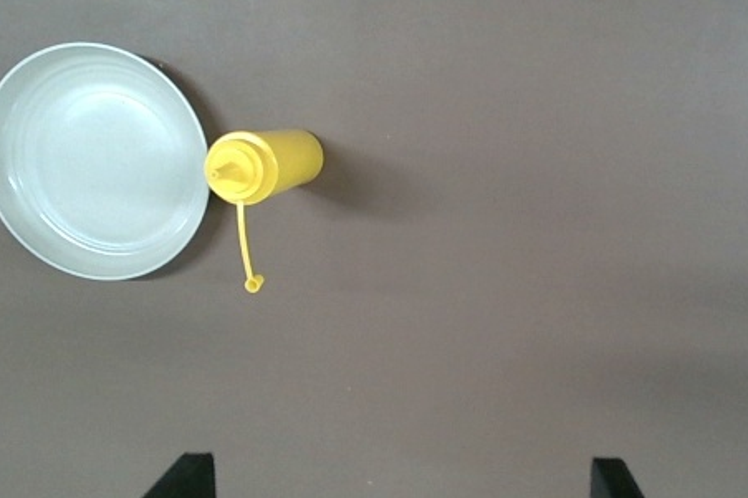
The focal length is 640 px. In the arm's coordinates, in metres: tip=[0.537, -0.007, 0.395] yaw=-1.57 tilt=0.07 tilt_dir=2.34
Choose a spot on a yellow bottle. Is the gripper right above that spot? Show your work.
Yellow bottle: at (250, 166)
Spot straight below the gripper: (458, 231)
Error right in the image ≈ -0.125 m
Error up in the image ≈ 0.066 m
Image right, in the arm's axes = (cos(yaw), sin(yaw)) = (cos(-1.57), sin(-1.57)) = (0.001, -1.000)
Image up, in the arm's axes = (-sin(yaw), cos(yaw)) = (1.000, 0.001)
Move = error right × image right + error up × image up = -0.125 × (0.001, -1.000) + 0.066 × (1.000, 0.001) = (0.066, 0.125) m
Goal = tip + move = (0.537, -0.007) + (0.066, 0.125) = (0.603, 0.118) m
Distance to move = √(0.066² + 0.125²) = 0.141 m
Lined up (within 0.02 m)? 0.141 ≥ 0.02, so no
